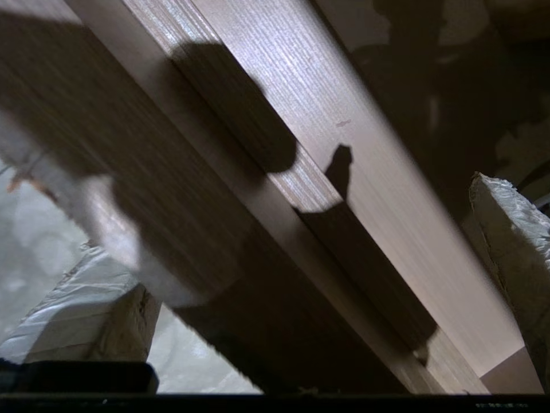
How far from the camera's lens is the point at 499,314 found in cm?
30.8

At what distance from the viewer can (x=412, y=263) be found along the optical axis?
27.8 centimetres

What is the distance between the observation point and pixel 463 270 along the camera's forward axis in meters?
0.290

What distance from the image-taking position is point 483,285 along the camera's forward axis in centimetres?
29.7

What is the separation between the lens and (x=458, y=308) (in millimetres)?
298

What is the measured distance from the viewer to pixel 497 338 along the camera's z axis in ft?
1.032

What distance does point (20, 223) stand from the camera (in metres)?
0.494

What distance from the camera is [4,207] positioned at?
1.599 feet
